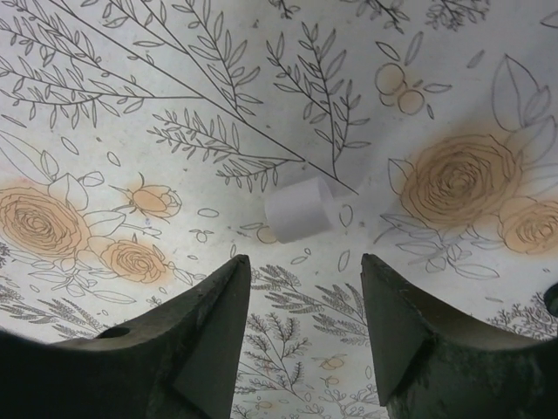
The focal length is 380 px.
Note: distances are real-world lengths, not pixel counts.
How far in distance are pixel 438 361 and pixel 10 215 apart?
17.7 cm

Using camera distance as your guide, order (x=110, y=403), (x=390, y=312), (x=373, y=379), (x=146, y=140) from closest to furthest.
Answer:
(x=110, y=403), (x=390, y=312), (x=146, y=140), (x=373, y=379)

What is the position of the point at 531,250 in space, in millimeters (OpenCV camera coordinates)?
(105, 17, 148)

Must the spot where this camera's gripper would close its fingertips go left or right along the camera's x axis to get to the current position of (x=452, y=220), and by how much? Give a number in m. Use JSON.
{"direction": "right", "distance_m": 0.058}

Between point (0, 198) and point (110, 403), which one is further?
point (0, 198)

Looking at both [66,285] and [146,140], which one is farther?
[66,285]

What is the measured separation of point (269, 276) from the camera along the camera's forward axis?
0.173 meters

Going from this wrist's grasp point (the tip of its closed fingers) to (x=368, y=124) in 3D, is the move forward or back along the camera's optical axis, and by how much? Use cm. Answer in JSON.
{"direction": "back", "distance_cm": 2.5}

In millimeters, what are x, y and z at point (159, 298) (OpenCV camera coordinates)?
(-58, 44, 190)

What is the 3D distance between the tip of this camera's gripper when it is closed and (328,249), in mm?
15

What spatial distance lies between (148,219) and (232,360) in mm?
74

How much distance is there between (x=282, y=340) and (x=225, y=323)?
4.30 inches

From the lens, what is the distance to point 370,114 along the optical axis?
0.400ft

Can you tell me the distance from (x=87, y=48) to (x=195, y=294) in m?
0.082

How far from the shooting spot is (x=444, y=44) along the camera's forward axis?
10.6 cm

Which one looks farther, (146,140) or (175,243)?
(175,243)

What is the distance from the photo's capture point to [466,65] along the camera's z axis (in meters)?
0.109

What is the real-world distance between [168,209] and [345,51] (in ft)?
0.298

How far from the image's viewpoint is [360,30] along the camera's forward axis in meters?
0.107

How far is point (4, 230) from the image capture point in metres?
0.172

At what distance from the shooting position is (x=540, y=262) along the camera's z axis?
15.2 cm

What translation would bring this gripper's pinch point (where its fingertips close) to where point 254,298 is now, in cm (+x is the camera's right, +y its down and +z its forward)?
(-2.2, 2.3, 3.5)

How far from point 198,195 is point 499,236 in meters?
0.121

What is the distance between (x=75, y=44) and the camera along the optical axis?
0.119 m

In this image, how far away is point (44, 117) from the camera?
5.34 inches

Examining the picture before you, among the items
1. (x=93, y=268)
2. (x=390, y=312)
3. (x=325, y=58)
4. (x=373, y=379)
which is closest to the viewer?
(x=390, y=312)

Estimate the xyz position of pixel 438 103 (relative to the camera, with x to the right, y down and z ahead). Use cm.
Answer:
(5.1, -3.4, 11.7)
